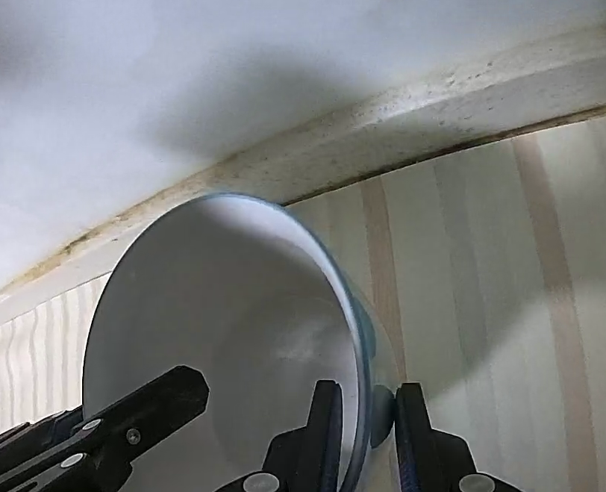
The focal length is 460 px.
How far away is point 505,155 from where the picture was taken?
0.623ft

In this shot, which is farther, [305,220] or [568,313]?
[305,220]

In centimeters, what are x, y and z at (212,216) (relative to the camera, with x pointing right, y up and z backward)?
(-2.8, 0.9, -14.1)

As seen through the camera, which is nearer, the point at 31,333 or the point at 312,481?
the point at 312,481

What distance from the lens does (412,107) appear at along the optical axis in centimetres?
18.1

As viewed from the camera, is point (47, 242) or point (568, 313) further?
point (47, 242)

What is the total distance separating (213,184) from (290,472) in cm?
17.9

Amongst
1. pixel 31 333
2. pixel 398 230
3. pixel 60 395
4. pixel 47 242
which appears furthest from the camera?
pixel 31 333

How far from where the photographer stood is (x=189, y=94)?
0.600 feet

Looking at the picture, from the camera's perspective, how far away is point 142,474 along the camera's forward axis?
14.6 centimetres

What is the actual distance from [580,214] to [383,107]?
0.094m

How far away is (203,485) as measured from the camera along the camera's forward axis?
15.4 centimetres

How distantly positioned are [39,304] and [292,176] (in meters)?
0.338

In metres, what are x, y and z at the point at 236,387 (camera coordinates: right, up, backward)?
(-0.027, -0.054, -0.171)

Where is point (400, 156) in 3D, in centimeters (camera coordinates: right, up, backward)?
(4.6, 4.3, -21.4)

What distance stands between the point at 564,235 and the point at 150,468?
18.6 centimetres

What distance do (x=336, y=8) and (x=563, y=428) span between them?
17.6 centimetres

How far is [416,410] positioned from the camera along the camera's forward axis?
3.82 inches

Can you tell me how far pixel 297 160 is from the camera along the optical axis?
0.711 ft

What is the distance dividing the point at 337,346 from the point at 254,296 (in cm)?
3.5

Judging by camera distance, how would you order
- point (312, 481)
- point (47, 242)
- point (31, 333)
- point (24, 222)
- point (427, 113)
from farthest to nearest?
point (31, 333)
point (47, 242)
point (24, 222)
point (427, 113)
point (312, 481)

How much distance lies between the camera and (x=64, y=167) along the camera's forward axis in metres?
0.222

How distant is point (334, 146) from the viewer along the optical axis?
20.7 centimetres
